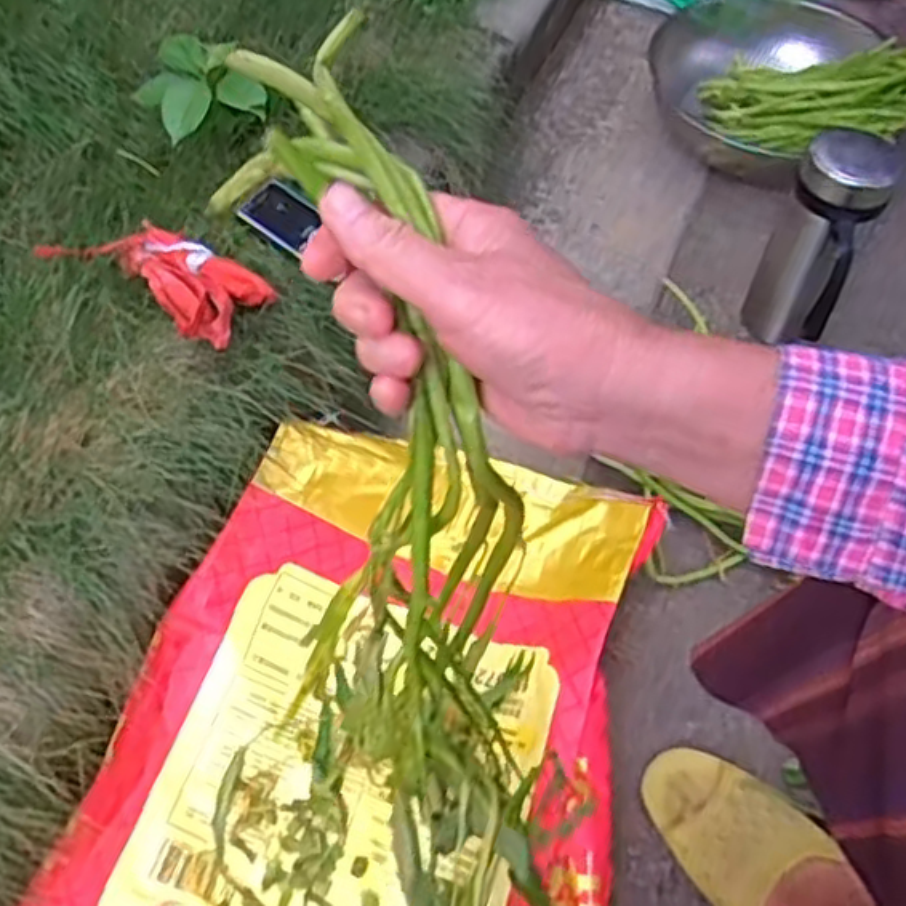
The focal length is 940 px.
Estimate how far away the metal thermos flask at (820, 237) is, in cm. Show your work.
Opposite edges: (865, 132), (778, 345)
Actual size ≈ 22.2 cm
Size in the image = sqrt((865 - 778)^2 + (345 - 132)^2) = 230 px
Depth = focal length * actual size / size in the image = 940 * 22.2 / 230 = 90.7 cm
